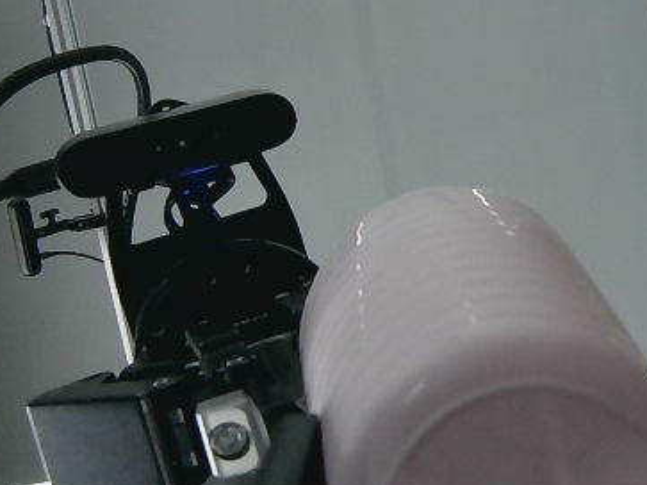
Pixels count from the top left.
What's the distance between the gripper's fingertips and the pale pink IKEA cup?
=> 0.039 metres.
